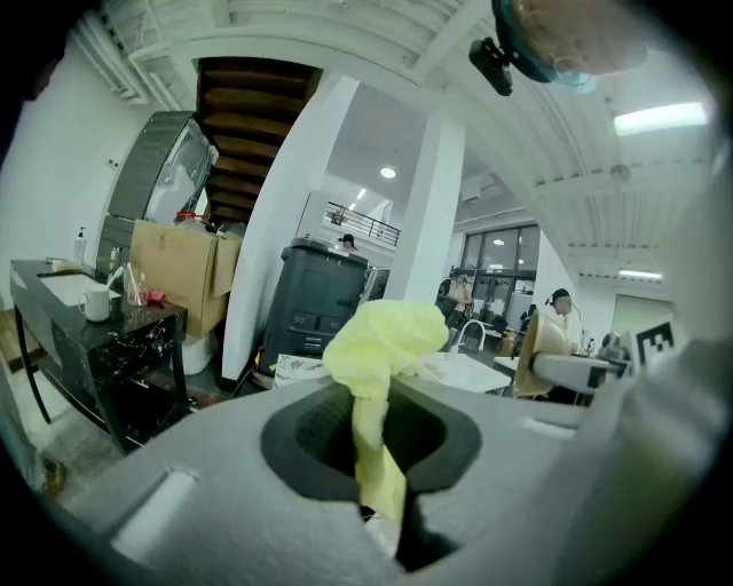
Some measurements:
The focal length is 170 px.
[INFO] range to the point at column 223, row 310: 0.799 m
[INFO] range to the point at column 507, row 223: 4.402 m
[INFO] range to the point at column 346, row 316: 1.135 m
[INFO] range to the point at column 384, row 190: 5.181 m
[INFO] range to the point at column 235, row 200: 2.001 m
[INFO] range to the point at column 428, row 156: 0.924 m
